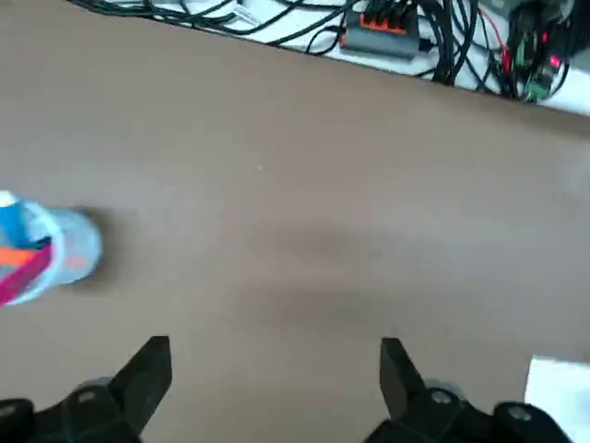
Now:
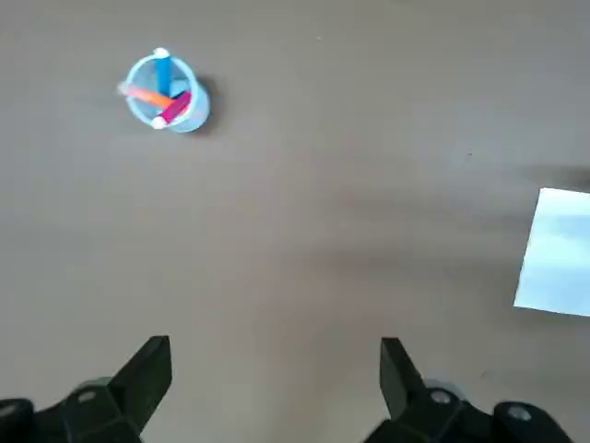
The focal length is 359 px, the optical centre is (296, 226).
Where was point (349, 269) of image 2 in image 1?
out of view
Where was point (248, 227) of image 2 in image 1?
hidden
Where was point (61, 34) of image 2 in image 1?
out of view
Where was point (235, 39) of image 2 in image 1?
[144, 162]
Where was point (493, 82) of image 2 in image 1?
[471, 228]
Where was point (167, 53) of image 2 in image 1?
[13, 199]
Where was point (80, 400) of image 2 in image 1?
on the gripper
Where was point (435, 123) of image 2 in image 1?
[404, 276]
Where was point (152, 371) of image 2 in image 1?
on the gripper
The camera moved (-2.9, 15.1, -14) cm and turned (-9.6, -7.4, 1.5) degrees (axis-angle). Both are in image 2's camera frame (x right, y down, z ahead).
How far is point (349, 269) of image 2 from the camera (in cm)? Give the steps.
In image 1: out of view, so can't triangulate
Depth ≈ 61.4 cm
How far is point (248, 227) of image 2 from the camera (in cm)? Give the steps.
In image 1: hidden, so can't triangulate
Depth ≈ 59.7 cm
